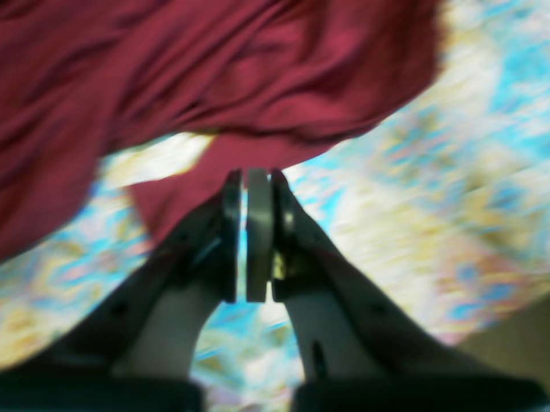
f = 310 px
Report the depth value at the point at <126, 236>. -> 193 mm
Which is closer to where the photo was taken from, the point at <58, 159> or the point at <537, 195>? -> the point at <58, 159>
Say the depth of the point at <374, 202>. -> 244 mm
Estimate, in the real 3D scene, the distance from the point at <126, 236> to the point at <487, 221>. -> 278 mm
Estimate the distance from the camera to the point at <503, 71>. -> 268 mm
